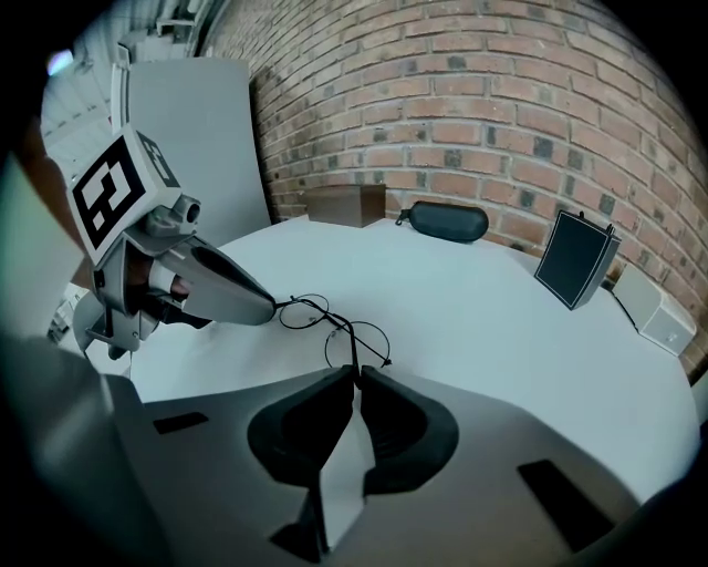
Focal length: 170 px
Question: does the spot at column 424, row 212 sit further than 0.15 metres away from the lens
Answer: Yes

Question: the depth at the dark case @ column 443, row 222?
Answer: 29.8 centimetres

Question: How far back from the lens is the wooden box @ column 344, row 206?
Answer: 38.4 centimetres

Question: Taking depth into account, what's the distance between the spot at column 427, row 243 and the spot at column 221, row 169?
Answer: 77.4 centimetres

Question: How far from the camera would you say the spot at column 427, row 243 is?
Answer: 31.1 centimetres

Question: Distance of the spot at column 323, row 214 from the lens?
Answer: 43.7 centimetres

